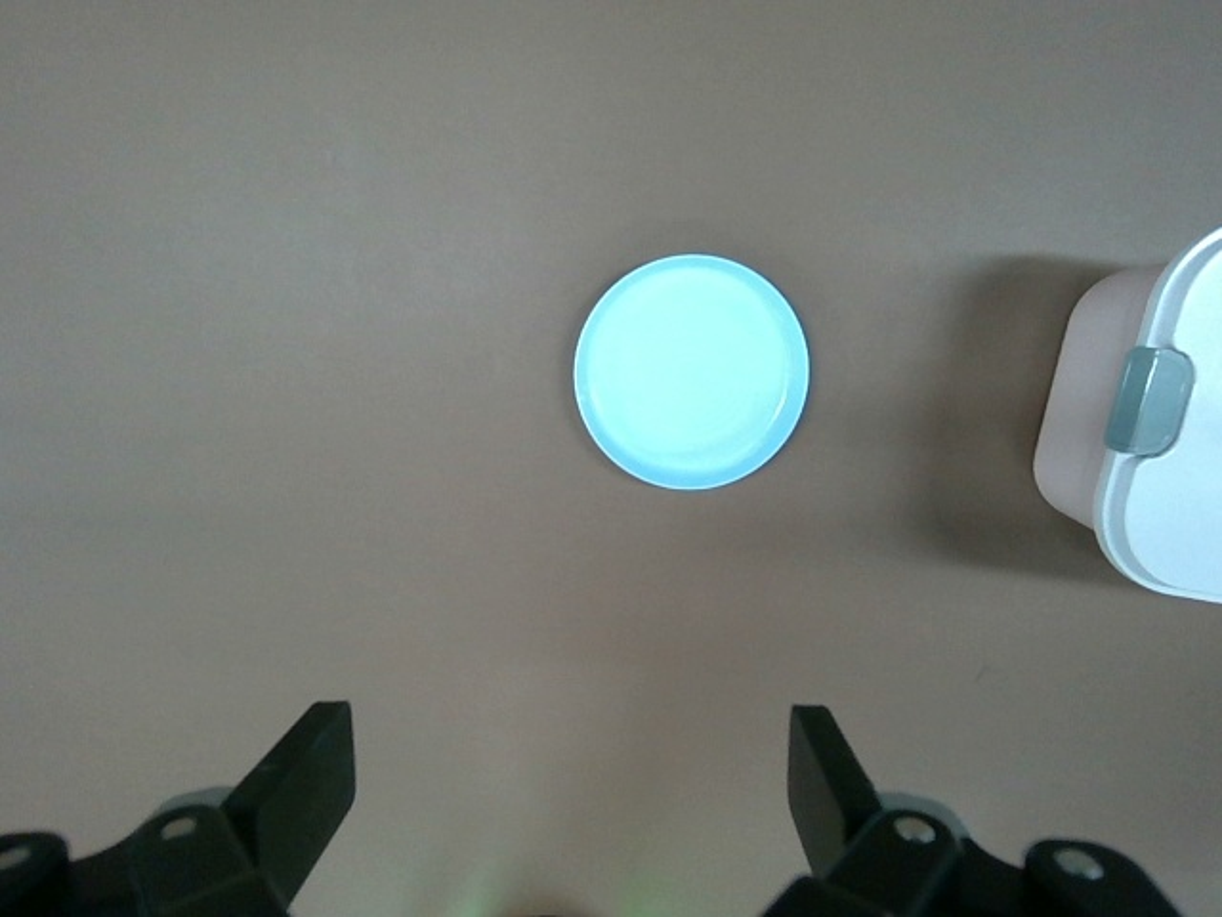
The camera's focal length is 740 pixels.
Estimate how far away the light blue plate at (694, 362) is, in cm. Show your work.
Physical span ≈ 18.5 cm
Edge pixels: (692, 255), (692, 488)
Span in pixels = 488 - 255 = 233 px
Distance from the camera = focal length · physical span / span in pixels = 740 · 18.5 / 233 = 58.8 cm
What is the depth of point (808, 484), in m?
0.619
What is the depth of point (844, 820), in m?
0.114
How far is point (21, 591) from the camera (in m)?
0.659
